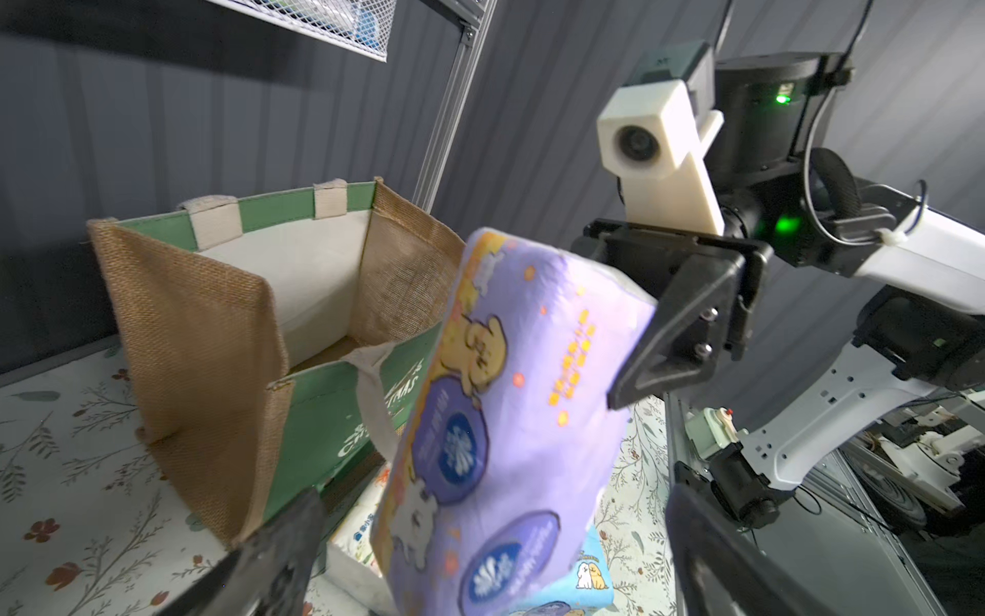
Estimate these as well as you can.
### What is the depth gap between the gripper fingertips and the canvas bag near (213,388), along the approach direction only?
approx. 7 in

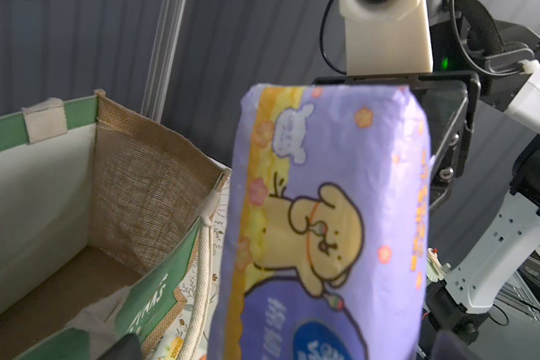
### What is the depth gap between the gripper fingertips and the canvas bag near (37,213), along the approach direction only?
approx. 8 in

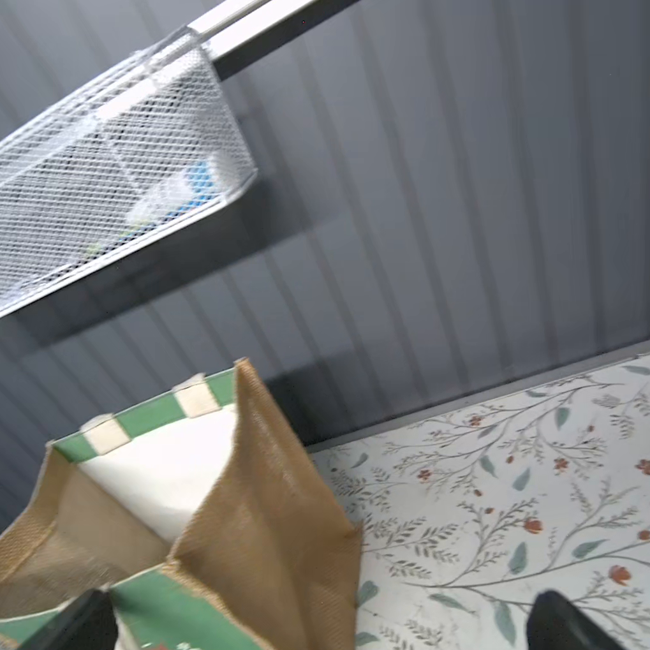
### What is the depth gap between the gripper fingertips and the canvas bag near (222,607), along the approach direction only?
approx. 4 in

